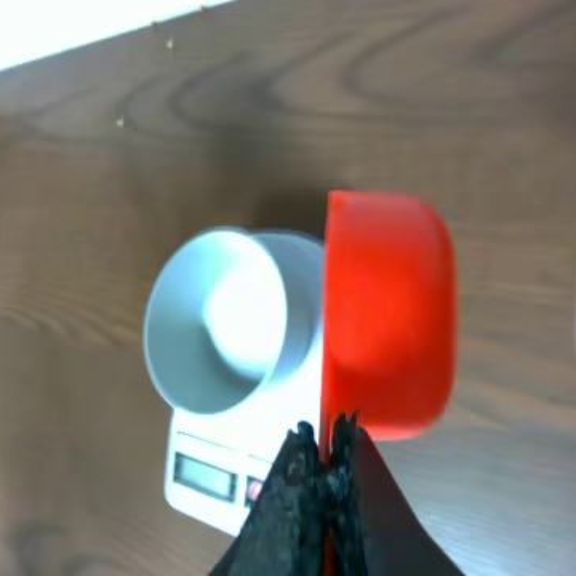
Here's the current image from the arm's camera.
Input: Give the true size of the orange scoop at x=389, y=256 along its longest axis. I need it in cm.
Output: ~5.5 centimeters
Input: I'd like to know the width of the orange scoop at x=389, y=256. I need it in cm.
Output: ~2.8 centimeters
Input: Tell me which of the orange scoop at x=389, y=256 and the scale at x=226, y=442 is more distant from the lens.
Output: the scale
